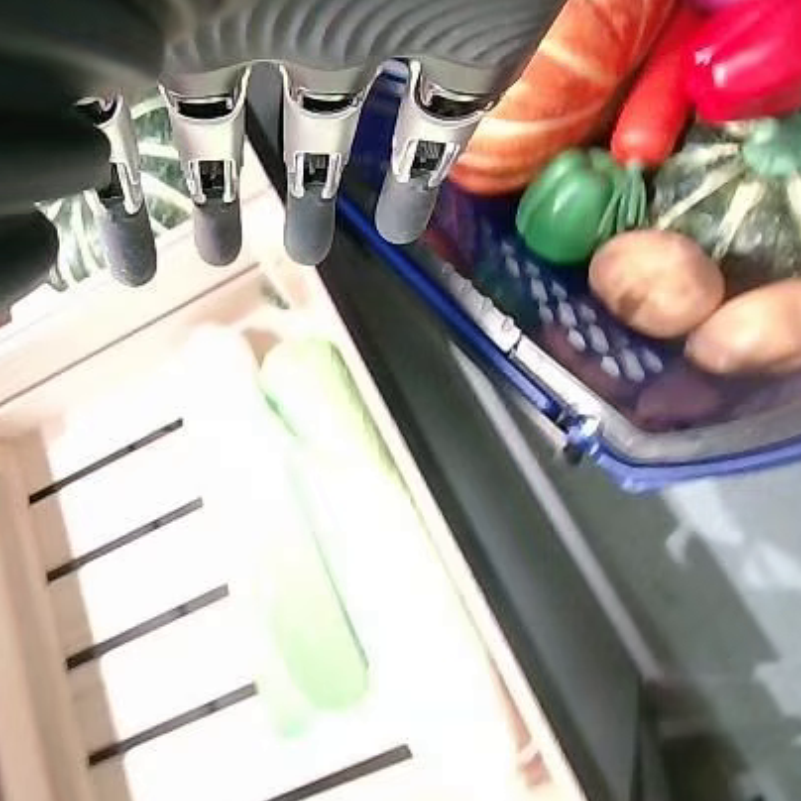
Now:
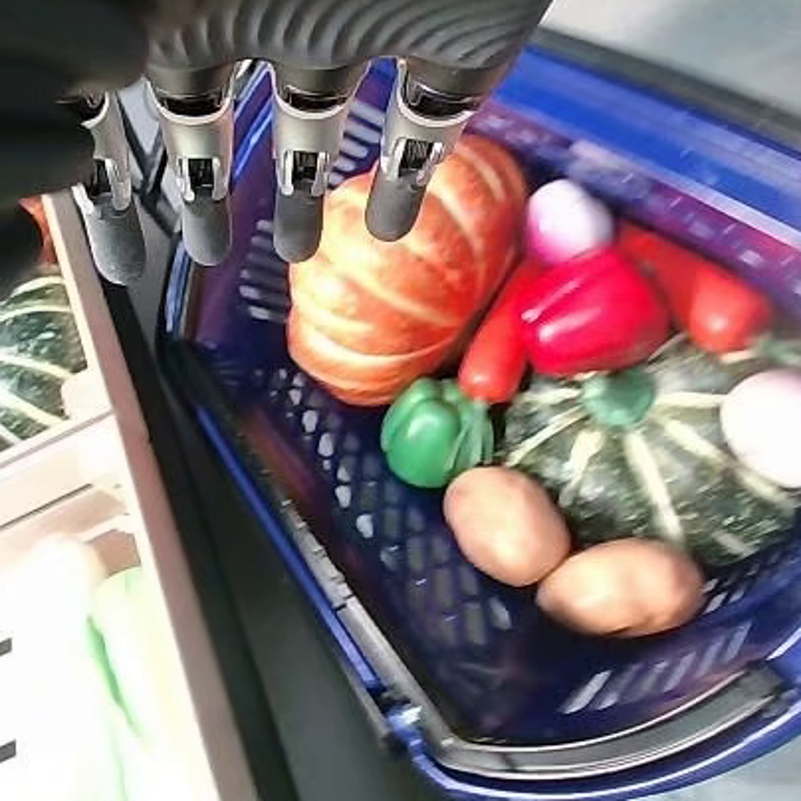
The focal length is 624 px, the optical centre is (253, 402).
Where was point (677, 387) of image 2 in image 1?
out of view
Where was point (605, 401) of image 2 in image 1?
[768, 151]
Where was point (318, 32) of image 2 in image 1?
on the gripper
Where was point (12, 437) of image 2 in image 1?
[164, 230]
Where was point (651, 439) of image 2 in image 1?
out of view
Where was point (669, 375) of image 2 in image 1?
out of view
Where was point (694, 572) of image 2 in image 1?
out of view
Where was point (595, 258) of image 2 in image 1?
out of view
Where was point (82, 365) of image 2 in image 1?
hidden
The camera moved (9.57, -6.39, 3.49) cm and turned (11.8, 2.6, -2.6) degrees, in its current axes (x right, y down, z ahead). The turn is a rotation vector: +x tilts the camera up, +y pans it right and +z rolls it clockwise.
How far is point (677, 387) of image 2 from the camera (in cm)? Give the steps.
In image 1: out of view, so can't triangulate
Estimated depth ≈ 41.4 cm
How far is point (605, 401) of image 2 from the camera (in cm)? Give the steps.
In image 1: (768, 151)
Lens distortion: small
Corrected for the turn = (768, 151) rotated by (-11.8, -2.6, 2.6) degrees = (704, 317)
Disparity in x = 704 − 605 = 99 px
Pixels from centre = 704 − 253 = 451 px
Depth = (focal length × move right − pixels from centre × move ahead) ÷ disparity = (624 × 9.57 − 451 × 3.49) ÷ 99 = (5971.68 − 1573.99) ÷ 99 = 4397.69 ÷ 99 = 44.4 cm
